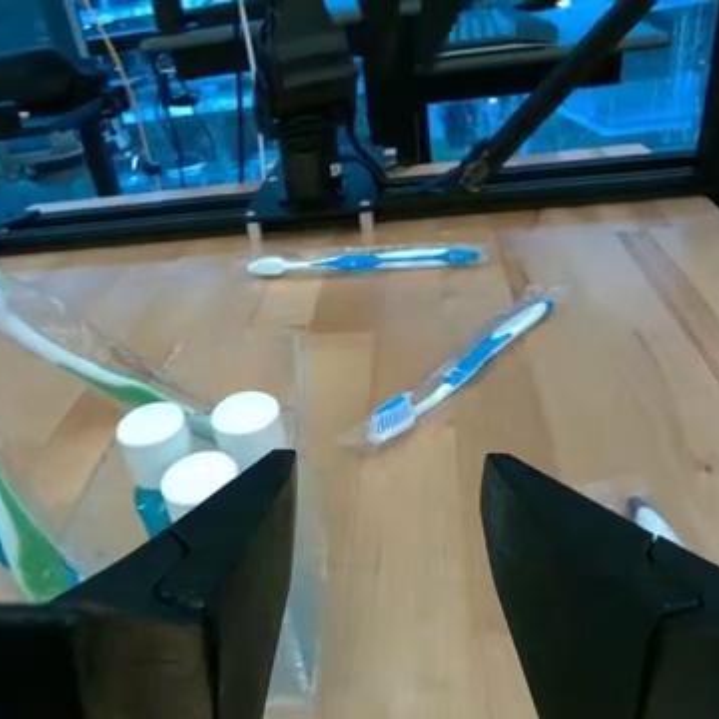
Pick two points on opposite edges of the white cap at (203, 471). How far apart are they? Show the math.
Physical size ≈ 2.1 cm
Edge pixels: (166, 499), (224, 456)
Apparent size = sqrt((224 - 166)^2 + (499 - 456)^2) = 72 px
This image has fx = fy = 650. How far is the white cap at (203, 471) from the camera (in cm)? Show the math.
Distance from the camera = focal length * physical size / apparent size = 650 * 2.1 / 72 = 19.0 cm
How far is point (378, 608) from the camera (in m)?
0.252
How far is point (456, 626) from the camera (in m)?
0.241
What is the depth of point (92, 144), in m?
2.139
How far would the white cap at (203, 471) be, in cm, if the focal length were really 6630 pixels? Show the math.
Distance from the camera = focal length * physical size / apparent size = 6630 * 2.1 / 72 = 193.4 cm
